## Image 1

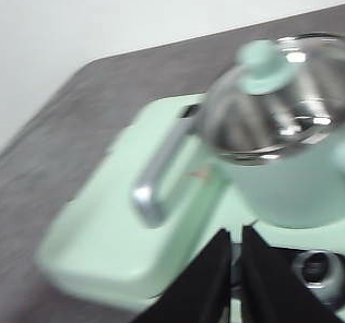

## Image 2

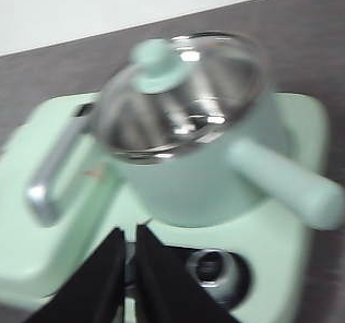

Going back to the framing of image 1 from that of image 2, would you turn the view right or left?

left

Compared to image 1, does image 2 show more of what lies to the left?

no

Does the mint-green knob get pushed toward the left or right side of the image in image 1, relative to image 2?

right

